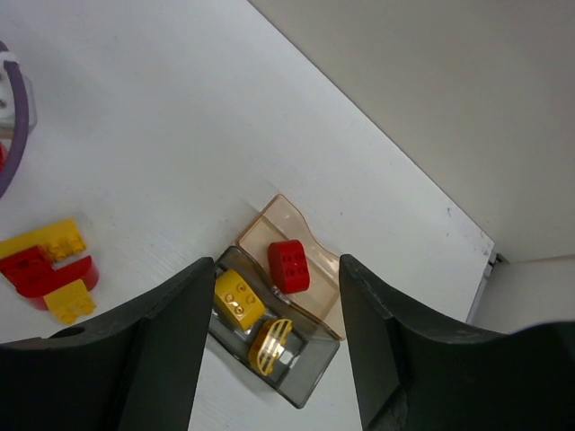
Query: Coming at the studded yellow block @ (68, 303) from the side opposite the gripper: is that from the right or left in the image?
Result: left
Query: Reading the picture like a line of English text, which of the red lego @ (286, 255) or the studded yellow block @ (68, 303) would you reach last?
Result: the red lego
